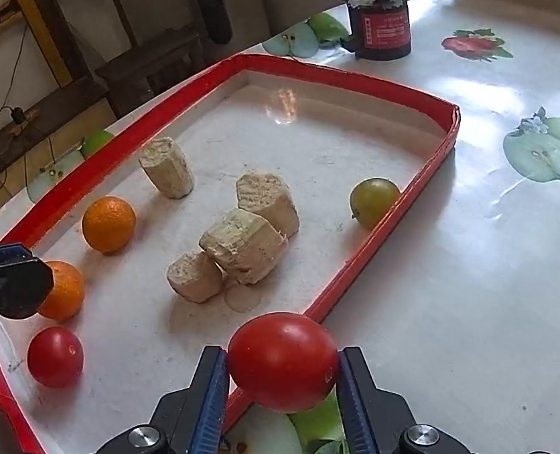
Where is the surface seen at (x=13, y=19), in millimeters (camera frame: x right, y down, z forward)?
(-1238, -994, 1452)

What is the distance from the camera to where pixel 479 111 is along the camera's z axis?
28.1 cm

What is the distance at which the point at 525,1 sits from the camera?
0.42m

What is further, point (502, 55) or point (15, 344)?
point (502, 55)

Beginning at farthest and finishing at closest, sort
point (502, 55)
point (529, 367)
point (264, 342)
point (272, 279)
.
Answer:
point (502, 55) > point (272, 279) > point (529, 367) > point (264, 342)

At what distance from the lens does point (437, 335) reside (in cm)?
17.3

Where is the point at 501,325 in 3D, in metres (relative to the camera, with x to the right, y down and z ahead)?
(0.103, 0.045, 0.168)

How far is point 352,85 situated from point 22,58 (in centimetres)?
198.6

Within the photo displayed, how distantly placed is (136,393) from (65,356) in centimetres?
4.1

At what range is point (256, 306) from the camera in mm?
202

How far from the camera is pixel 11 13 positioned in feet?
4.70

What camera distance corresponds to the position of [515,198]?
0.711 feet

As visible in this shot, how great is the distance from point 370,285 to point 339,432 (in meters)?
0.08

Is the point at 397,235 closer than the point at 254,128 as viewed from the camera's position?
Yes

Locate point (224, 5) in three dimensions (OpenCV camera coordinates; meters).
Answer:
(-0.260, -1.052, 1.734)

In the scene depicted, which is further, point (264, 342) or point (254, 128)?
point (254, 128)

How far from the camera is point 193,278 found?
0.20 m

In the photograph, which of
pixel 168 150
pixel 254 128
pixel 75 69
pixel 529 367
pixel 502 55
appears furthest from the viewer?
pixel 75 69

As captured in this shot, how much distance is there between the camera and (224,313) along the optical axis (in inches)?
7.99

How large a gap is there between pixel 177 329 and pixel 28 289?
0.265 ft

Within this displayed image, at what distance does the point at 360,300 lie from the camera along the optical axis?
195mm

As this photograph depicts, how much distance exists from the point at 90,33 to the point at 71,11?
0.15 m

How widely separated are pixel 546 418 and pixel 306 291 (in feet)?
0.43
